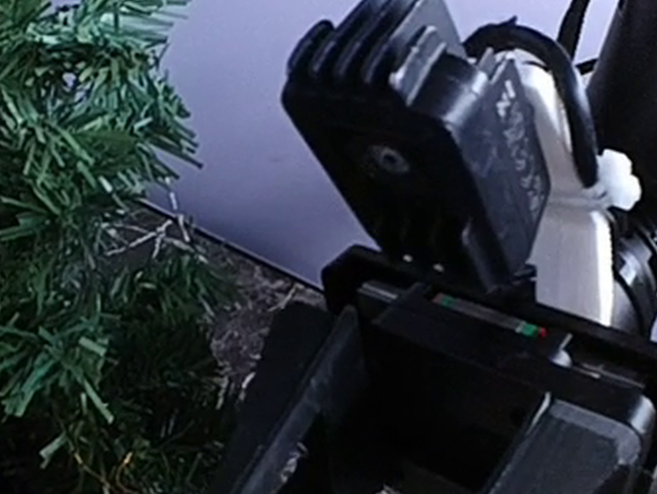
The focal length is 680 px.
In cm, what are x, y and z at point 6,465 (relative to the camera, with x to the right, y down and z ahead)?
(-11.1, 7.7, 20.9)

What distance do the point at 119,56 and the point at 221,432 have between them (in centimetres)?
17.8

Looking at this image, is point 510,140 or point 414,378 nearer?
point 510,140

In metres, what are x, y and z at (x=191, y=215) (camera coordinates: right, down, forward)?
(-0.184, -0.042, 0.898)

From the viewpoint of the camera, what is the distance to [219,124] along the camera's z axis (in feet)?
2.724

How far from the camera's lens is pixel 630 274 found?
17.5cm

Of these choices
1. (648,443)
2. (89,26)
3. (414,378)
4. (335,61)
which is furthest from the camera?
(89,26)

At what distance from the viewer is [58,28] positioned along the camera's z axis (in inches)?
6.69

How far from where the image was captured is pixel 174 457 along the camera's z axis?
28.0cm

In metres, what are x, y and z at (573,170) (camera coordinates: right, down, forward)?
(0.046, -0.014, 0.121)

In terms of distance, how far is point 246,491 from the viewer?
14.2 centimetres

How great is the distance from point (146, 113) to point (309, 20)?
0.551 m

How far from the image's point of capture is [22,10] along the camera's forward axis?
16.5cm

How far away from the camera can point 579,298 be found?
0.150 meters

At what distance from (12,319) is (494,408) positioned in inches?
5.21

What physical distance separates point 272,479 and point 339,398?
1.08 inches

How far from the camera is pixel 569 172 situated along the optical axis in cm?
12.1

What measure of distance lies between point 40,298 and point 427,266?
0.115m

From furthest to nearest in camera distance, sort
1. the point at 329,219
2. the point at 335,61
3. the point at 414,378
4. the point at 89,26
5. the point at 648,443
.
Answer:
the point at 329,219 > the point at 89,26 > the point at 414,378 > the point at 648,443 > the point at 335,61

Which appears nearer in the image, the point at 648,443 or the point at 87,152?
the point at 648,443

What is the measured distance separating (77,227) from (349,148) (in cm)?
10.9

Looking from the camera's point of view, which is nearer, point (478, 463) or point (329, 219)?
point (478, 463)

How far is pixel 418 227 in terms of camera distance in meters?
0.119
